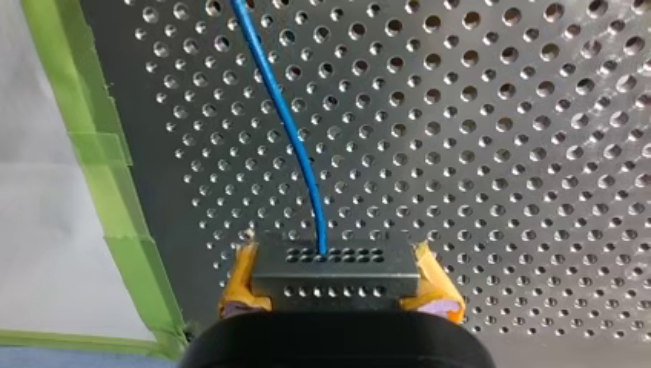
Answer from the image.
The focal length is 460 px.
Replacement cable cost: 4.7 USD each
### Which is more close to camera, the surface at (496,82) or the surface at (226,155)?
The surface at (496,82).

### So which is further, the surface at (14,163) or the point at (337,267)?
The surface at (14,163).

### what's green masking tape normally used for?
It's normally used to mask off edges or hold things down temporarily.

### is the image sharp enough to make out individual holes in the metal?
Yes, the individual holes are clear, with some bright glare on the metal.

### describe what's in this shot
A wrist or gripper camera looks down at a grey metal block with rows of holes between two yellowish fingertips, with a blue cable running up from it over a perforated metal surface and green tape at the left.

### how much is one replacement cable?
4.7 USD

